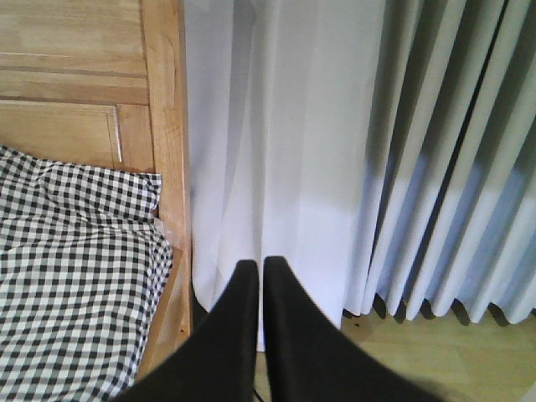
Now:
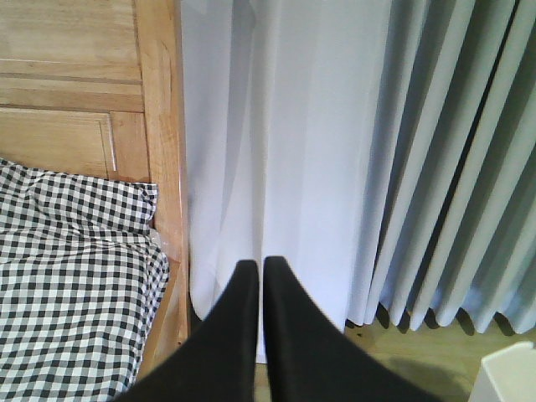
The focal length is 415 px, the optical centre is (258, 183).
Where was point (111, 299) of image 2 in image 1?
[119, 281]
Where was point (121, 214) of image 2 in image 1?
[126, 203]
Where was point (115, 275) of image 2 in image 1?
[122, 259]
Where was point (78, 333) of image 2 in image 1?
[87, 312]
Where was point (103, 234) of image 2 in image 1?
[110, 222]
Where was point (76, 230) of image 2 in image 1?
[84, 218]
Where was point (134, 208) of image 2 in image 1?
[139, 197]
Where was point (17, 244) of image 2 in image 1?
[28, 229]
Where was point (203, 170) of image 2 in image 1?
[205, 162]
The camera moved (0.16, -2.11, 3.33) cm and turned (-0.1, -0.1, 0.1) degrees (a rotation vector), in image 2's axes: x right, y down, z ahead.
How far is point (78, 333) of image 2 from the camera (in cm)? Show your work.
Same point in image 1: (87, 312)
Lens distortion: small
Without the rotation = (87, 312) rotated by (0.1, 0.1, -0.1) degrees = (88, 311)
Disparity in y = 311 - 333 = -22 px
Pixels from centre = 311 - 183 = 128 px
Depth = (focal length × move down - pixels from centre × move ahead) / disparity = (415 × (-2.11) - 128 × 3.33) / (-22) = (-875.65 - 426.24) / (-22) = -1301.89 / (-22) = 59.2 cm
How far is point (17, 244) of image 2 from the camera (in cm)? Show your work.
Same point in image 1: (28, 229)
Lens distortion: small
Without the rotation = (28, 229) rotated by (0.1, 0.1, -0.1) degrees = (29, 229)
Disparity in y = 229 - 244 = -15 px
Pixels from centre = 229 - 183 = 46 px
Depth = (focal length × move down - pixels from centre × move ahead) / disparity = (415 × (-2.11) - 46 × 3.33) / (-15) = (-875.65 - 153.18) / (-15) = -1028.83 / (-15) = 68.6 cm
